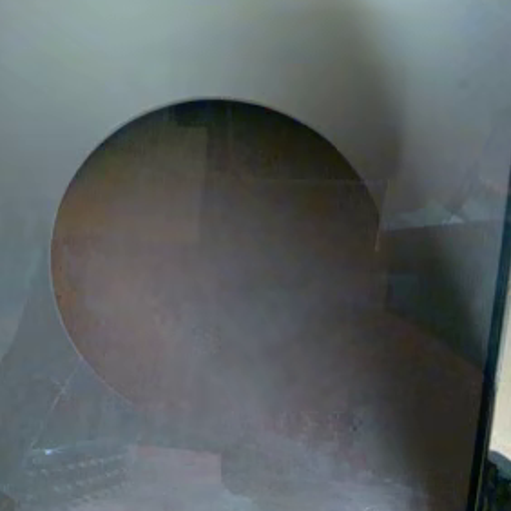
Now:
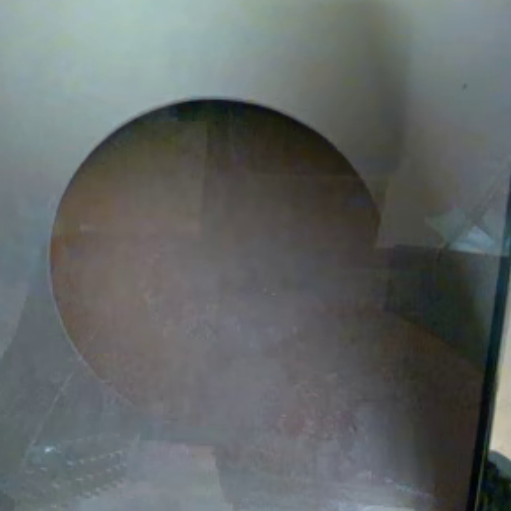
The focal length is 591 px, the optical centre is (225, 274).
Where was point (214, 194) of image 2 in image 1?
moved
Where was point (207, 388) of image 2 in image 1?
moved
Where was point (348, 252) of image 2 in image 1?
moved
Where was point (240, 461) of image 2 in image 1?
moved
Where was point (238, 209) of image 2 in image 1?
moved
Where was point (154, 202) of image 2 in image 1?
moved
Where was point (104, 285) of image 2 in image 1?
moved
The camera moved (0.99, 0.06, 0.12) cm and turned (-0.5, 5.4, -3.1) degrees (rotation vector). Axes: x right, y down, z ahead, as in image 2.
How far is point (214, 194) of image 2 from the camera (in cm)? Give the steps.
Same point in image 1: it moved, so can't triangulate
Depth: about 8.0 cm
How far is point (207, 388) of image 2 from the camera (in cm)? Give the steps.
Same point in image 1: it moved, so can't triangulate
Depth: about 8.8 cm
